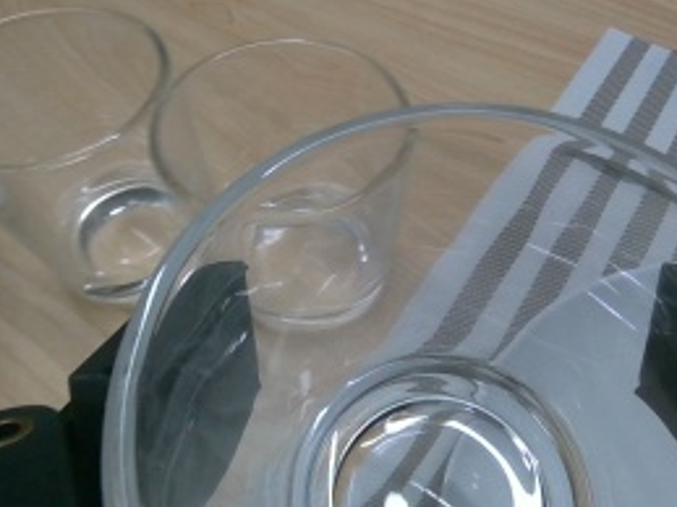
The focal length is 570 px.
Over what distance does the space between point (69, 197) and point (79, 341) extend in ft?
0.253

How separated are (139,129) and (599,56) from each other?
25.2cm

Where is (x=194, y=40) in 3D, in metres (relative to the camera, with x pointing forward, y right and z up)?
(0.322, -0.078, 0.117)

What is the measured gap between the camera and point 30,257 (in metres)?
0.247

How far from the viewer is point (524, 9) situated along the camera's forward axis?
0.326 meters

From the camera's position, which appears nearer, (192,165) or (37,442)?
(37,442)

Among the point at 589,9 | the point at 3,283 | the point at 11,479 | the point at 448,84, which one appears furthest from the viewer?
the point at 589,9

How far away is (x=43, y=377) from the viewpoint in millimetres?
217

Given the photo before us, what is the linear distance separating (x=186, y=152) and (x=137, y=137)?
15 mm

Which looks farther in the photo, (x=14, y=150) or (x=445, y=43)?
(x=445, y=43)

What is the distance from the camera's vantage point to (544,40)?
310mm

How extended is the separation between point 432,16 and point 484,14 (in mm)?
31

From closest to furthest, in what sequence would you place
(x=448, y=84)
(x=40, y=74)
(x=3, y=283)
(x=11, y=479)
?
1. (x=11, y=479)
2. (x=40, y=74)
3. (x=3, y=283)
4. (x=448, y=84)

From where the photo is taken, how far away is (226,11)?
0.335 m

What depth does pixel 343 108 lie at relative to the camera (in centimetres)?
19.2

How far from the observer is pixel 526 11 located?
325mm

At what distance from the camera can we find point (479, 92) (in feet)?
0.946

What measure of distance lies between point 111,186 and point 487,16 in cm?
24.4

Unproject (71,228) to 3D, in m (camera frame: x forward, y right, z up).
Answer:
(0.179, -0.079, 0.007)

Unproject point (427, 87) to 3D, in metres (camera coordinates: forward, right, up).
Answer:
(0.292, 0.047, 0.086)

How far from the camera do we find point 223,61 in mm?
181

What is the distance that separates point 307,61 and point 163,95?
4.6 centimetres
